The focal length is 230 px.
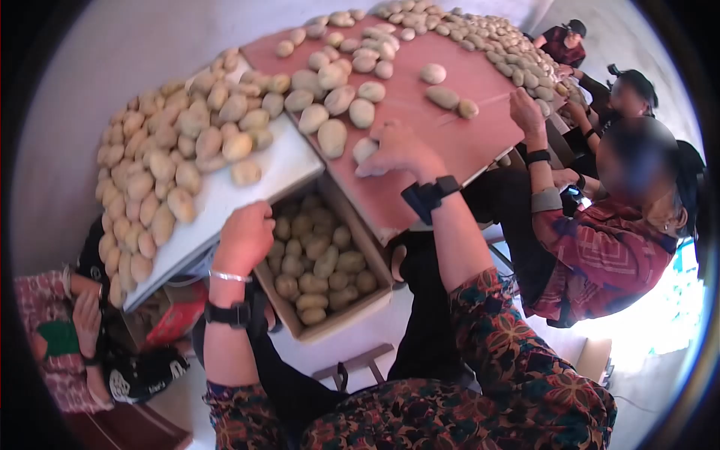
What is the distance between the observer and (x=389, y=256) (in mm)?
743

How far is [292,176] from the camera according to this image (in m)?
0.41

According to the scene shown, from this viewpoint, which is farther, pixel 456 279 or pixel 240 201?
pixel 240 201

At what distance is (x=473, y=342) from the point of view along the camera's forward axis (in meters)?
0.23

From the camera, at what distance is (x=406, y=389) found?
0.26 metres

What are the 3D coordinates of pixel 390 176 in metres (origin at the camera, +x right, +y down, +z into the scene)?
(0.055, -0.095, 0.414)

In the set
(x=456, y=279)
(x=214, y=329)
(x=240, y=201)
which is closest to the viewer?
(x=214, y=329)

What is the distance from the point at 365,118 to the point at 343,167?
0.364 ft

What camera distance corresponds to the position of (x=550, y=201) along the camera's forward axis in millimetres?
355

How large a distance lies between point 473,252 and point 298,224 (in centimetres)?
53.2

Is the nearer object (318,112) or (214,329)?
(214,329)

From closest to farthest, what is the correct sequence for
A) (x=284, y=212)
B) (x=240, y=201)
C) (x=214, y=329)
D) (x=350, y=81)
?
1. (x=214, y=329)
2. (x=240, y=201)
3. (x=350, y=81)
4. (x=284, y=212)

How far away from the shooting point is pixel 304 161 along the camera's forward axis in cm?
41.9

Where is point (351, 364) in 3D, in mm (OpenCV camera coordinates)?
(-31, 462, 680)

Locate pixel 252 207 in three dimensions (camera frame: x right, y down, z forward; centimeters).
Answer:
(-15.3, -2.9, 29.9)

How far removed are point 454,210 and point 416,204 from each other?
7.4 centimetres

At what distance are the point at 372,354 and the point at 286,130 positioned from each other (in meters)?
0.71

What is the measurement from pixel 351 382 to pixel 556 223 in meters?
0.70

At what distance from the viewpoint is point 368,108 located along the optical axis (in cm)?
41.9

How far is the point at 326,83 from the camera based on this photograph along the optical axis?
0.40m

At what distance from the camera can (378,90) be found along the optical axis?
0.45m

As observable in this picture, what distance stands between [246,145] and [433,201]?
1.103ft

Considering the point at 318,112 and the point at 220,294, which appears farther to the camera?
the point at 318,112
